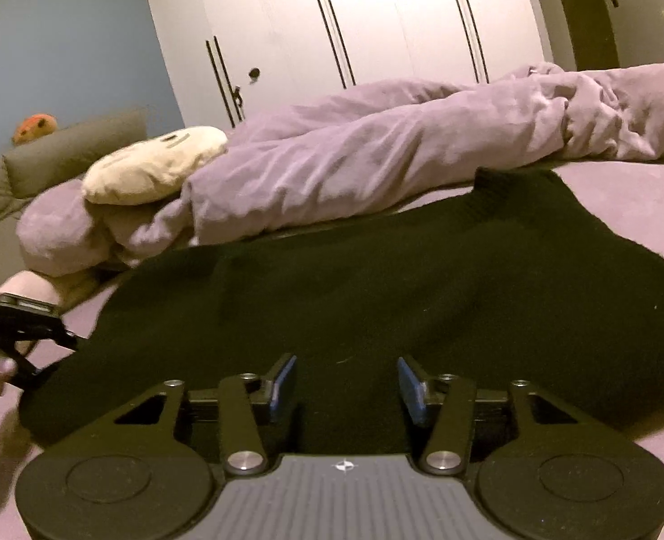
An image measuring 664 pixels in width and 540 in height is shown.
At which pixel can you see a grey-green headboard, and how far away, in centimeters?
(69,158), 103.3 centimeters

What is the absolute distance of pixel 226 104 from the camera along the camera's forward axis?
2005 mm

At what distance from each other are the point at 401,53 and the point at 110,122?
1.609 meters

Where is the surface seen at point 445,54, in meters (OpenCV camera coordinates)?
(0.640, -1.253, 1.583)

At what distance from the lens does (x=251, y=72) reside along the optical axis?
1875 millimetres

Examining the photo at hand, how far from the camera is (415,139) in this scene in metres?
0.450

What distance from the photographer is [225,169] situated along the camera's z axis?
520mm

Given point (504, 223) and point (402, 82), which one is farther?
point (402, 82)

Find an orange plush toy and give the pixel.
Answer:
(33, 126)

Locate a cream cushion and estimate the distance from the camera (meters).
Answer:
(155,162), 0.512 meters

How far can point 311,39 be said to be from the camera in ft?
5.591

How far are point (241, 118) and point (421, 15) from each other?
1.315 m

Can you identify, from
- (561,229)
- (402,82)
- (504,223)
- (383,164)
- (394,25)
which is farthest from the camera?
(394,25)

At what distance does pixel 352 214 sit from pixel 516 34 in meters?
1.885

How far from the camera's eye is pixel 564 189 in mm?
242

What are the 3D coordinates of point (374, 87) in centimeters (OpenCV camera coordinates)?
(10.0, -45.2, 74.4)

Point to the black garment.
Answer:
[385, 284]

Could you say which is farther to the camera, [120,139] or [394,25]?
[394,25]

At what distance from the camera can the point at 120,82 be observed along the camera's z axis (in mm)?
1568

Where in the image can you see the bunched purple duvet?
[385, 158]

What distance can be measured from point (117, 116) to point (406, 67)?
1.597m

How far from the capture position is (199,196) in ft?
1.660
